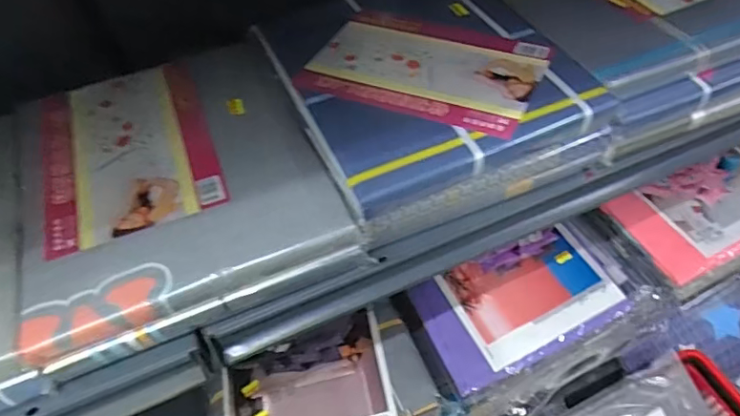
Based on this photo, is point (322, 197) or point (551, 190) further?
point (551, 190)

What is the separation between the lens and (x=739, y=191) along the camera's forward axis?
79.9cm

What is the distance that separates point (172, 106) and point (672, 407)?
2.728ft

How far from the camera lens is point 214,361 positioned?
17.65 inches

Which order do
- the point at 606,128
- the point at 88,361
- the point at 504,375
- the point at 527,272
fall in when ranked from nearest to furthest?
the point at 88,361
the point at 606,128
the point at 504,375
the point at 527,272

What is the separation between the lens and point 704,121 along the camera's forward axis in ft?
1.661

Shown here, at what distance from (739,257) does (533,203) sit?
1.544 feet

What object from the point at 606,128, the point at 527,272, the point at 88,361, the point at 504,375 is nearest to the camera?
the point at 88,361

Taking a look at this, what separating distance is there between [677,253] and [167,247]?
0.677m

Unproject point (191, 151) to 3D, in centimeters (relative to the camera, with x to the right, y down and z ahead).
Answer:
(-15.3, -4.9, 49.1)

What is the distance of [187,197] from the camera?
45.4 centimetres

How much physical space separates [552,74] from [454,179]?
140 mm

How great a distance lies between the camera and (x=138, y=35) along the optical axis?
0.574 meters

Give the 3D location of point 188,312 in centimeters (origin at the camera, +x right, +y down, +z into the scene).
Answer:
(-13.3, 7.8, 41.6)

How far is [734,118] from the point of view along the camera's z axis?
1.767ft

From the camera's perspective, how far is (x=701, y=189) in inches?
31.73

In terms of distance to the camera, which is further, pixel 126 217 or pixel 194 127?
pixel 194 127

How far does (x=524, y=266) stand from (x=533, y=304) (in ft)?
0.207

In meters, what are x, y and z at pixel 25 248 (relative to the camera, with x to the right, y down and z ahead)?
(-0.262, 0.032, 0.443)

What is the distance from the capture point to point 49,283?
41.6 cm

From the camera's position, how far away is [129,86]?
1.826 feet

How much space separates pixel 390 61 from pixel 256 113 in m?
0.133

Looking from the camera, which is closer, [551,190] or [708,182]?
[551,190]
